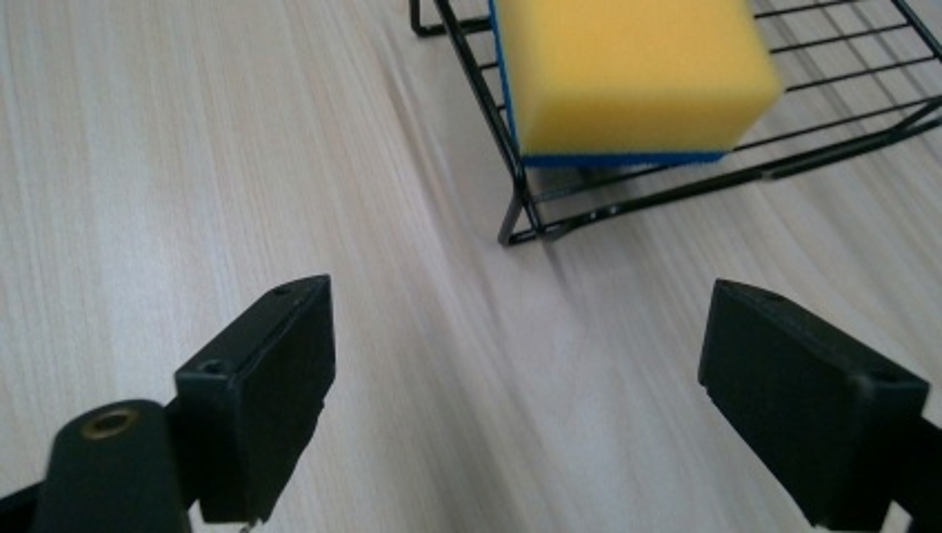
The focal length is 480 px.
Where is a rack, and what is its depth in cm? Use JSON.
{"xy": [854, 47], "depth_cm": 24.3}
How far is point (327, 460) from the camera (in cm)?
14.5
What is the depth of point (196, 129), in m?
0.18
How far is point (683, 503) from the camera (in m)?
0.15
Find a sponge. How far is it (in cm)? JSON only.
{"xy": [643, 83], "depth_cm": 12.7}
